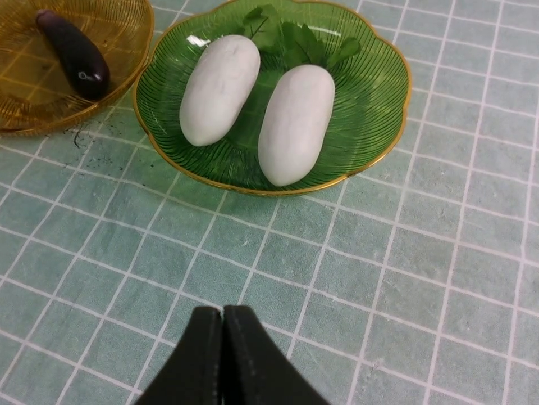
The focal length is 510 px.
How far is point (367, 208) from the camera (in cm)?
43.2
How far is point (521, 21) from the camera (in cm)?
53.6
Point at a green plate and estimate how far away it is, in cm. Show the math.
Position in the image: (372, 76)
Endpoints: (133, 97), (409, 97)
Apparent span = 409 - 133 = 276 px
Actual span ~ 24.7 cm
Depth = focal length * actual span / apparent span = 510 * 24.7 / 276 = 45.6 cm
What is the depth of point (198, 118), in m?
0.450
